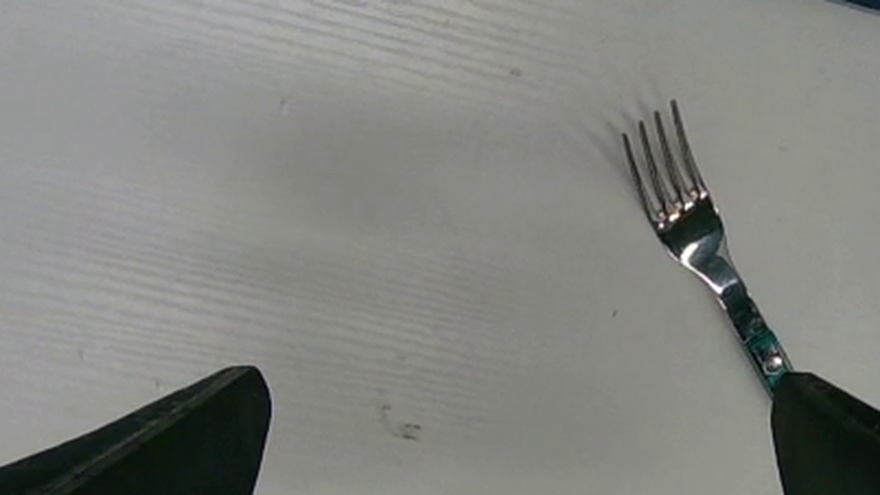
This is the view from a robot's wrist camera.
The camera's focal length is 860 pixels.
Measured at the fingertips, my distance to the fork handle is 20 centimetres.
